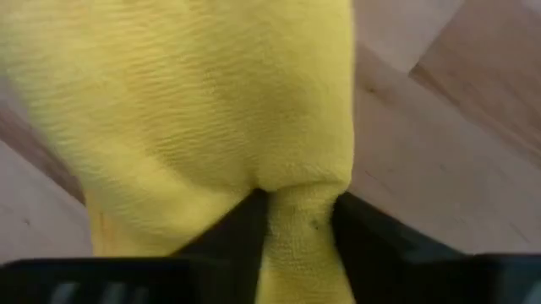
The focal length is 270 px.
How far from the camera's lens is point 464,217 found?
95mm

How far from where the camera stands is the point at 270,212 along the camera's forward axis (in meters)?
0.10

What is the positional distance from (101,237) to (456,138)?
0.479 feet

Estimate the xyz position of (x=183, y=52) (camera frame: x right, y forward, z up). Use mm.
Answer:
(-31, 92, 34)

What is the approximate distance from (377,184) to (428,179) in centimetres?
1.8

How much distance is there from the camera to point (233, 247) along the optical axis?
61 mm

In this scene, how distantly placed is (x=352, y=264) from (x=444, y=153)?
0.05 m

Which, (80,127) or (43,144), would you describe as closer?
(80,127)

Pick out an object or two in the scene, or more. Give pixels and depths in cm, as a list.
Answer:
- yellow towel (212, 111): 9.6 cm
- counter (439, 143): 9.4 cm

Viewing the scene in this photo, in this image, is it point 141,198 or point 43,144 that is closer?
point 141,198

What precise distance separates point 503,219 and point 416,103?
0.164 ft

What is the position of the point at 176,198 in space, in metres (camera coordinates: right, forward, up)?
(-0.037, 0.101, -0.017)

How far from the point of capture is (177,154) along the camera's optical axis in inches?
3.89

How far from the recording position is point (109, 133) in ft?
0.31

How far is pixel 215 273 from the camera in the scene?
1.77 inches

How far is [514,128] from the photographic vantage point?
89mm

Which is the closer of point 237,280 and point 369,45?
point 237,280

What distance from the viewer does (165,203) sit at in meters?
0.10
